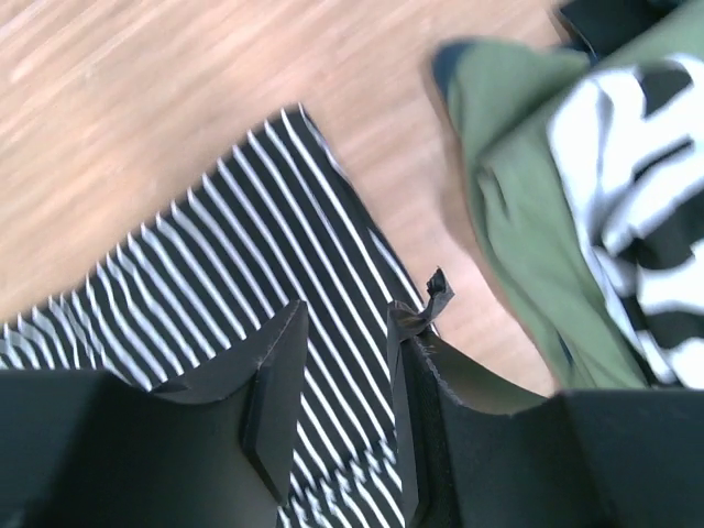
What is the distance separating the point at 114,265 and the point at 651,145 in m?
0.25

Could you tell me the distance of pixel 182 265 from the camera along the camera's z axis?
0.23m

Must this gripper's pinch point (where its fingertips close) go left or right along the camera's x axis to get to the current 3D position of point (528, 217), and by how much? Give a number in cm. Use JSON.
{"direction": "right", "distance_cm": 7.5}

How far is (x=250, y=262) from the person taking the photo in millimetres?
225

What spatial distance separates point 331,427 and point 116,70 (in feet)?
0.71

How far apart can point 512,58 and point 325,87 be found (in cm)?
8.7

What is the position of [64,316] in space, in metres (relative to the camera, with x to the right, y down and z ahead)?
(-0.159, 0.029, 0.234)

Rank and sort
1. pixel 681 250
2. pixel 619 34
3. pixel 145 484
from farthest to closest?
pixel 619 34 > pixel 681 250 > pixel 145 484

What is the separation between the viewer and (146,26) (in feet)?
0.69

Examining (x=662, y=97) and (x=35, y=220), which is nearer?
(x=662, y=97)

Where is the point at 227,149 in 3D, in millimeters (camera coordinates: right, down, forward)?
(-65, -58, 219)

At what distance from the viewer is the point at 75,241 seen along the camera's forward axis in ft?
0.75

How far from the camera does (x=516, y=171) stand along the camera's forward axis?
17.0 centimetres

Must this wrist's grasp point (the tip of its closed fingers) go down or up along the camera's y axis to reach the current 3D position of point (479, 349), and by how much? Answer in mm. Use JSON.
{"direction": "down", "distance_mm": 28}

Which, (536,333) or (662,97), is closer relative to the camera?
(662,97)

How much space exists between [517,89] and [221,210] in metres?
0.15

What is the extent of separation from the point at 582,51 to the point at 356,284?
15.7 centimetres

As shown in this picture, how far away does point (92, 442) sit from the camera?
3.4 centimetres

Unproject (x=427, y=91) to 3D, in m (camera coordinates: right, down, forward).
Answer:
(0.036, -0.085, 0.212)

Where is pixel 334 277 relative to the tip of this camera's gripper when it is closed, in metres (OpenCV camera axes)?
(-0.007, -0.011, 0.074)

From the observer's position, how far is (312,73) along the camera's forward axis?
21.2cm

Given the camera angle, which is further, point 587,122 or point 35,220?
point 35,220

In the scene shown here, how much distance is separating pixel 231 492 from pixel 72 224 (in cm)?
21.5

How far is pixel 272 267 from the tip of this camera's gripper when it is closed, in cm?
8.7

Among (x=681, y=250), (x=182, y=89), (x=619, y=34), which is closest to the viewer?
(x=681, y=250)

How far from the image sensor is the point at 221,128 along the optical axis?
0.22 meters

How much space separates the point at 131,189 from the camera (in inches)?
8.79
